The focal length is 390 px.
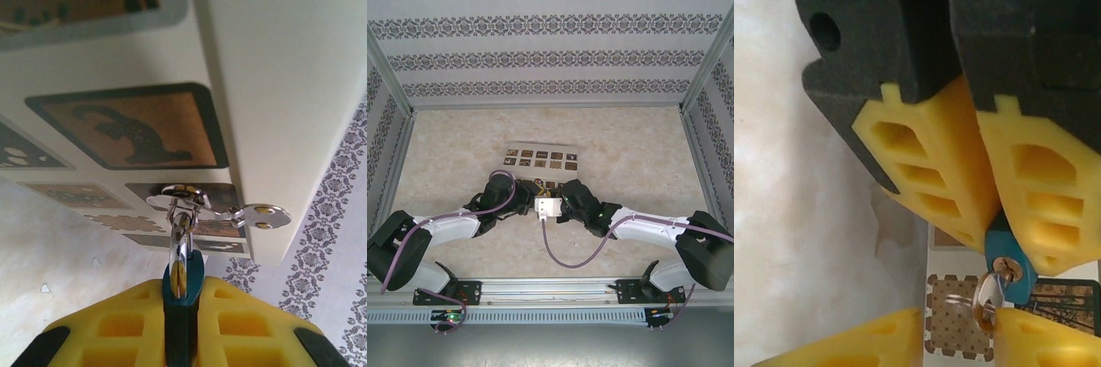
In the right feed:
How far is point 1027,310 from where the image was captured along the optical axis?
0.419ft

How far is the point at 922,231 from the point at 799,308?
77 millimetres

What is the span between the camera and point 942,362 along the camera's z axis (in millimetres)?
140

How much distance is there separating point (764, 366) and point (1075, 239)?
0.201 ft

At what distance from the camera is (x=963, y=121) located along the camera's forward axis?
0.239ft

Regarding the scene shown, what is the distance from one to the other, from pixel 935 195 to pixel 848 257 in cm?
11.2

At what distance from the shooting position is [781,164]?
0.592ft

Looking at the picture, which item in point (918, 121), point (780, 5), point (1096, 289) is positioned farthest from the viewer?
point (780, 5)

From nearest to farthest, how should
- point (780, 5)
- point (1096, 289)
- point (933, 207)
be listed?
point (933, 207) < point (1096, 289) < point (780, 5)

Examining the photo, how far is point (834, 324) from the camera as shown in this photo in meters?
0.185

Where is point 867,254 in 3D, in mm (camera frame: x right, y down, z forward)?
(-25, 36, 200)

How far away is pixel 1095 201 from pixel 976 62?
0.031 m

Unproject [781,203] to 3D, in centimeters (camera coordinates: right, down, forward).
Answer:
(-5.9, 0.8, 17.8)

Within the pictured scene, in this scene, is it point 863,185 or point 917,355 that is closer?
point 917,355

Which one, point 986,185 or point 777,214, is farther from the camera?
point 777,214

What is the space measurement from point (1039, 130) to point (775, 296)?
0.152m

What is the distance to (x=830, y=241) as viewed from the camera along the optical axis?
0.622 ft

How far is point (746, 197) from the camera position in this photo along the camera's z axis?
17.0 centimetres

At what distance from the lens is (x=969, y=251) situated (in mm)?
140

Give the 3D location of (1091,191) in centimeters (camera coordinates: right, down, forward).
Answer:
(2.7, 0.1, 5.9)

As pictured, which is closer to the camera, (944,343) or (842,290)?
(944,343)

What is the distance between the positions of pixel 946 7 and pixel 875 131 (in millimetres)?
26

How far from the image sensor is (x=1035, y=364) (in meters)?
0.064
